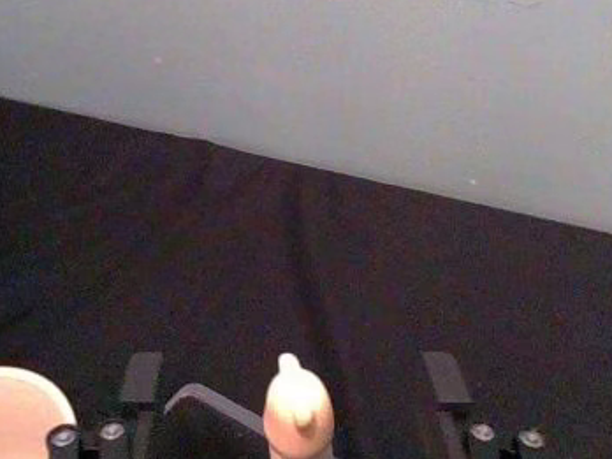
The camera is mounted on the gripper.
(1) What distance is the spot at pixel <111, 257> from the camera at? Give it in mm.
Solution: 498 millimetres
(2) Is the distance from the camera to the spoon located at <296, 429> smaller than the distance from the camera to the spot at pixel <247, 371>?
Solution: yes
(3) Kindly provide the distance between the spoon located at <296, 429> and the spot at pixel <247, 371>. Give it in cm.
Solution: 22.4 centimetres
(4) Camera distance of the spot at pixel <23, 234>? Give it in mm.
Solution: 547 millimetres
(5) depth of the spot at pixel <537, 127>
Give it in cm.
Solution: 41.9 centimetres
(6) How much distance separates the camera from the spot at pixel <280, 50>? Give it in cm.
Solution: 49.9 centimetres
